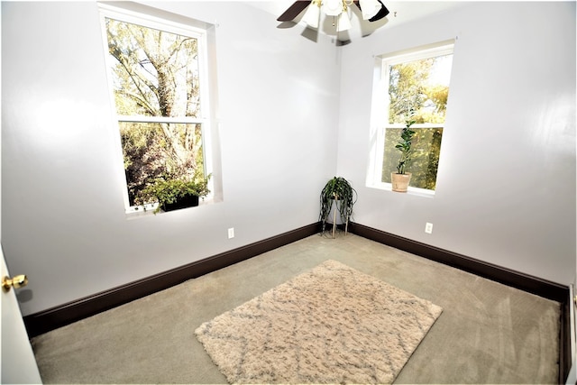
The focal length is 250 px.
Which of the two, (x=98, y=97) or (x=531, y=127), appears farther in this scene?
(x=531, y=127)

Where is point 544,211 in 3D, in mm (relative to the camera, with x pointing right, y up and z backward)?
(2004, -148, -1976)

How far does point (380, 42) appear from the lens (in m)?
2.71

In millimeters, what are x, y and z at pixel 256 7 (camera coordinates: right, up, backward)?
(-284, 1641, -2236)

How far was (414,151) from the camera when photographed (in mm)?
2799

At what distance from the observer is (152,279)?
2.01m

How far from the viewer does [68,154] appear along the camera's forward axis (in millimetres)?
1581

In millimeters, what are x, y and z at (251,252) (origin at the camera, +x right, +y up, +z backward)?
(-382, -623, -2639)

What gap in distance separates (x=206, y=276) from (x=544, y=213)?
112 inches

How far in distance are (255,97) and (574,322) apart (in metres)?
2.73

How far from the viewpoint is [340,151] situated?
3279 mm

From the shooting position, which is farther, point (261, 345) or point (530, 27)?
point (530, 27)

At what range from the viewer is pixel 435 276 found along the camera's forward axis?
2301mm

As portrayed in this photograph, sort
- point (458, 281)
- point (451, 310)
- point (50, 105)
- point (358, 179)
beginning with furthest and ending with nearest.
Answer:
point (358, 179) → point (458, 281) → point (451, 310) → point (50, 105)

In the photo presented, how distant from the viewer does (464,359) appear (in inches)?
57.0

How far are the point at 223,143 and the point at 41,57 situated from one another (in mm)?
1198

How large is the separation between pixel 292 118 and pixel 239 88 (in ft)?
2.26

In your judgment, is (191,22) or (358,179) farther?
(358,179)

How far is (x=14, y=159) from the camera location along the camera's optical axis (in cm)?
143

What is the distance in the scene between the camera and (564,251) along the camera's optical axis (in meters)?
1.93

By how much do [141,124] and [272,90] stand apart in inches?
47.9

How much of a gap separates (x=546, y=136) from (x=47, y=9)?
340 centimetres

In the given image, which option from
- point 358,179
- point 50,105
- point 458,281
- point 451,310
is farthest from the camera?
point 358,179
